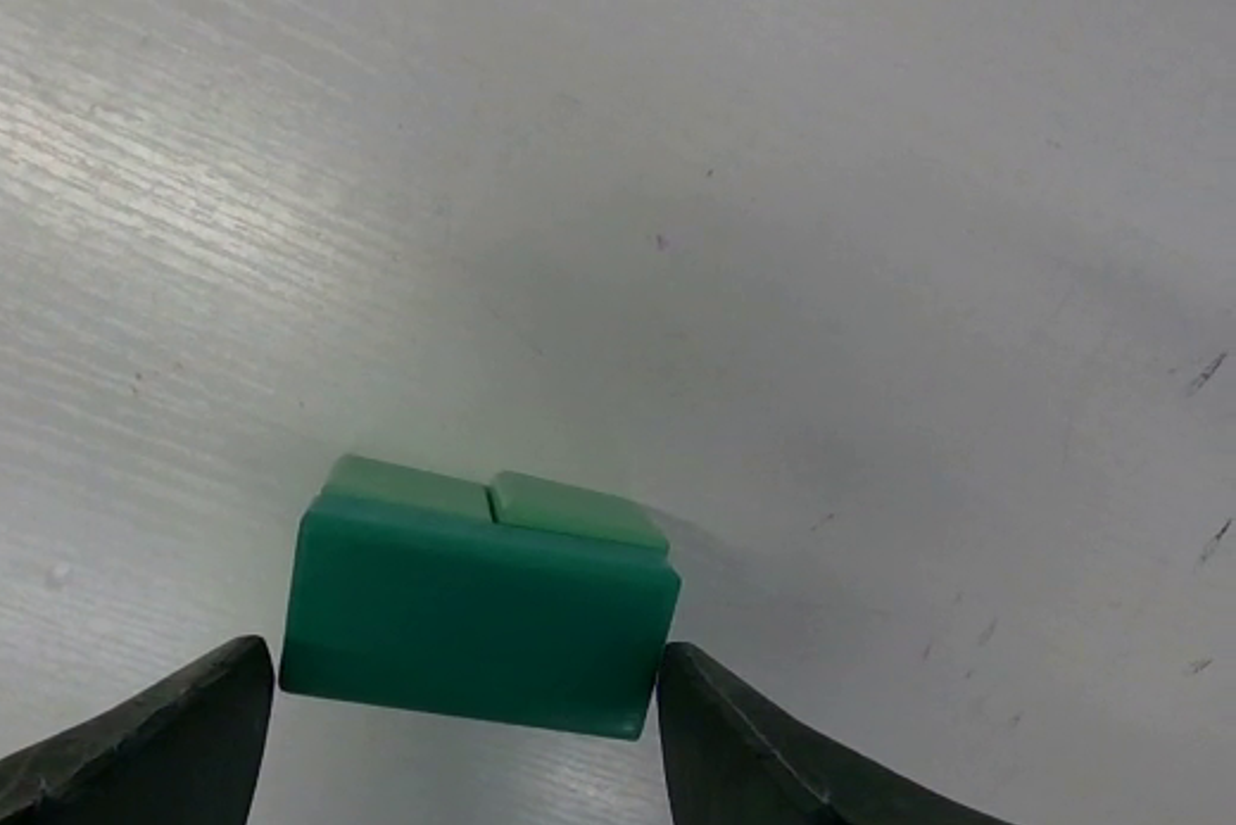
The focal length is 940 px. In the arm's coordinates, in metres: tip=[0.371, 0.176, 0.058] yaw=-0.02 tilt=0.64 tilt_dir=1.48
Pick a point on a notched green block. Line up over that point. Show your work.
Notched green block: at (424, 609)
Spot straight below the gripper: (459, 662)
Gap right in the image ≈ -0.005 m
Gap up in the image ≈ 0.011 m
Image right, in the arm's axes = (cos(yaw), sin(yaw)) = (cos(-0.02), sin(-0.02)) = (1.000, -0.020)
Image up, in the arm's axes = (-sin(yaw), cos(yaw)) = (0.020, 1.000)
Move = gap right · image right + gap up · image up = -0.005 · (1.000, -0.020) + 0.011 · (0.020, 1.000) = (-0.005, 0.011) m
Goal = tip + move = (0.371, 0.176) + (-0.005, 0.011) = (0.366, 0.187) m
Distance to move = √((-0.005)² + 0.011²) = 0.012 m
Lined up to begin with (within 0.02 m)? 0.012 < 0.02, so yes
